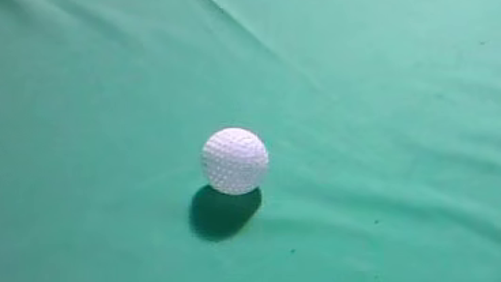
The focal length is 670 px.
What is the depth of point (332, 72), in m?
0.49
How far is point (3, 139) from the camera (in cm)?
44.6
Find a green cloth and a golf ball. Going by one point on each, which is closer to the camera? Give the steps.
Green cloth: pixel (496, 112), depth ≈ 45.7 cm
Golf ball: pixel (233, 155), depth ≈ 38.0 cm
Compare the depths: 38.0 < 45.7
Answer: golf ball
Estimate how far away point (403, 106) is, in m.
0.46
